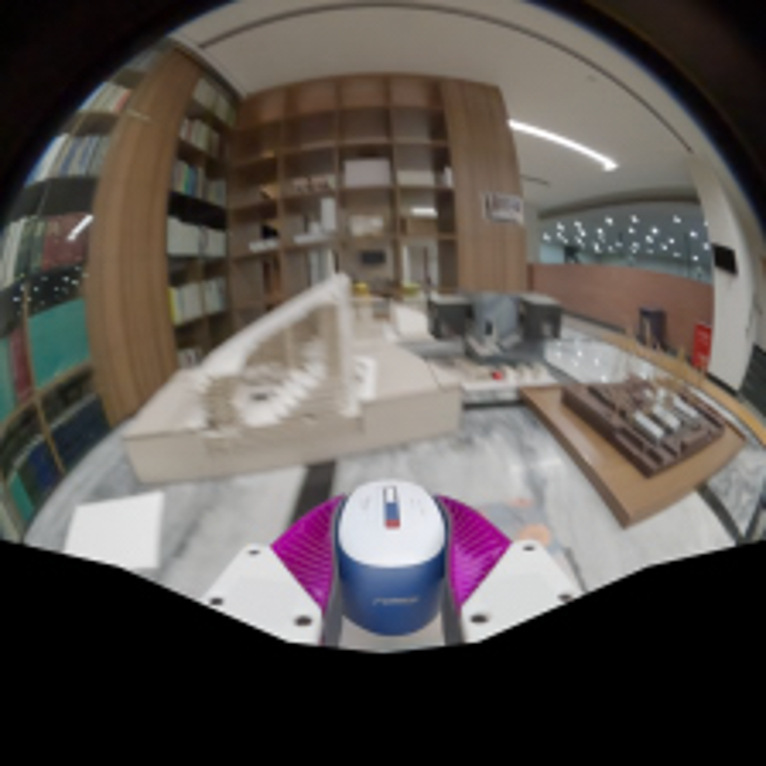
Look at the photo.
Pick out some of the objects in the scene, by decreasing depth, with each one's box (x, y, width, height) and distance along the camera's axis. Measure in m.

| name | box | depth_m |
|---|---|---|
| wooden board | [441, 79, 86, 212] | 2.182 |
| white architectural model | [127, 274, 335, 208] | 0.402 |

